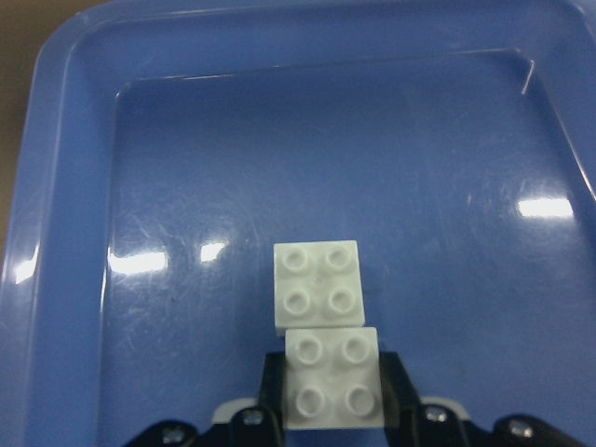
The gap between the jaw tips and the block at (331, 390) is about 2 centimetres.
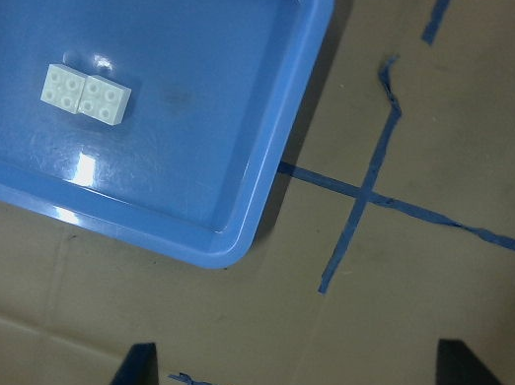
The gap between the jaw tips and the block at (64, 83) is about 32 centimetres.
